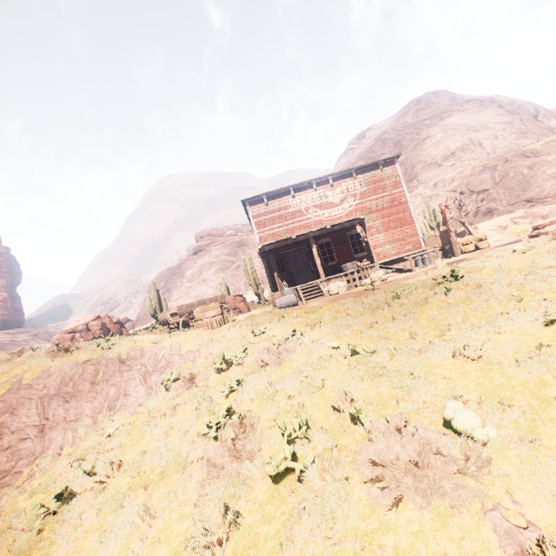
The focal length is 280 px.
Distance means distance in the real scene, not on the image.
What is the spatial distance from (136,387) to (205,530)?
6.99 metres

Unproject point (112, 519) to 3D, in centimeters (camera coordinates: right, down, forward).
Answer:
(-300, 439, 504)

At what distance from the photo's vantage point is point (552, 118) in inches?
1687

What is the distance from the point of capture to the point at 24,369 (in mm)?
10289

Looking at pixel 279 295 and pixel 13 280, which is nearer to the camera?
pixel 279 295

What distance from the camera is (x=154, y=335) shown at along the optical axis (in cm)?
1617

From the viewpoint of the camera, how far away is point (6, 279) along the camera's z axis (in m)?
58.2

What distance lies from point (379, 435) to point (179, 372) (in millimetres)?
7906

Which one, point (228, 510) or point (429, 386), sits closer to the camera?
point (228, 510)

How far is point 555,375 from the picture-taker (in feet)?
14.1

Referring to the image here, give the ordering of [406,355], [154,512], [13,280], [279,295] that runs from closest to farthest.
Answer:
[154,512]
[406,355]
[279,295]
[13,280]

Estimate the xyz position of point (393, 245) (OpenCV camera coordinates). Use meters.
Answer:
(7.34, -2.06, 17.59)

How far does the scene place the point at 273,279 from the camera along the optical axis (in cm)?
1748

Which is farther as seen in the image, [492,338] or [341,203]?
[341,203]

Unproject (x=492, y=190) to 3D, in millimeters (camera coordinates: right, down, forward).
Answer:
(20907, -8524, 27141)

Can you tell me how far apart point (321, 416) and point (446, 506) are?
2.48 meters

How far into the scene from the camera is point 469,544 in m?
2.84

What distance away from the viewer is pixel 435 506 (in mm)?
3213

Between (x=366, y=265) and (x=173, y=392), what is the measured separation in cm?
1168

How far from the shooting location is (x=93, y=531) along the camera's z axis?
16.3ft

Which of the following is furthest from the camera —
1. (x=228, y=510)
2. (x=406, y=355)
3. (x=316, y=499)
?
(x=406, y=355)

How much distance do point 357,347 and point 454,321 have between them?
2.40 m
